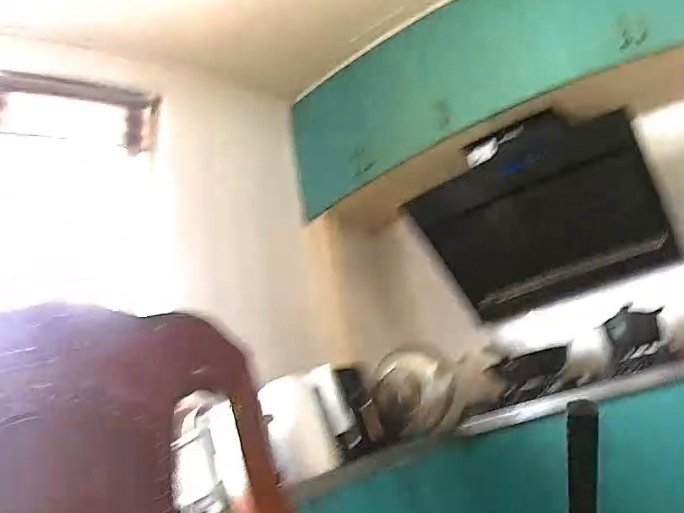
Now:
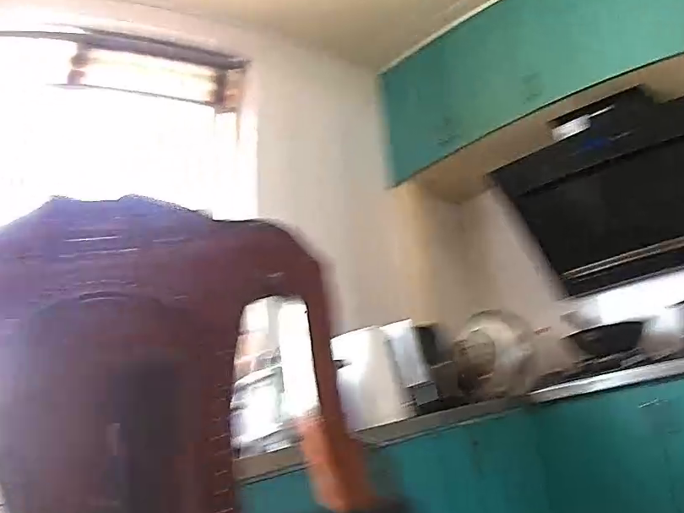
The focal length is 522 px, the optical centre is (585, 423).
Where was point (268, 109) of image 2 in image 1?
[181, 147]
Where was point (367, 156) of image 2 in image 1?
[281, 192]
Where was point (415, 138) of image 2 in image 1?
[327, 171]
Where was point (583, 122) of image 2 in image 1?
[496, 146]
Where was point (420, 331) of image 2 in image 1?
[342, 374]
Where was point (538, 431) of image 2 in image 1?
[468, 465]
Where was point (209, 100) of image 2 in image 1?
[124, 142]
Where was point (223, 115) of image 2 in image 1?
[137, 156]
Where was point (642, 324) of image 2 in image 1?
[564, 349]
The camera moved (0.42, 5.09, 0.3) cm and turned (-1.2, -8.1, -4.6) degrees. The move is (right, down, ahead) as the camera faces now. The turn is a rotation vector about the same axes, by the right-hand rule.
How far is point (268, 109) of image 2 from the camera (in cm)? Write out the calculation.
In image 1: (181, 147)
Lens distortion: too large to triangulate
Depth by eye ≈ 142.9 cm
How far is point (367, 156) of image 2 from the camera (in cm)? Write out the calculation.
In image 1: (281, 192)
Lens distortion: too large to triangulate
Depth by eye ≈ 186.4 cm
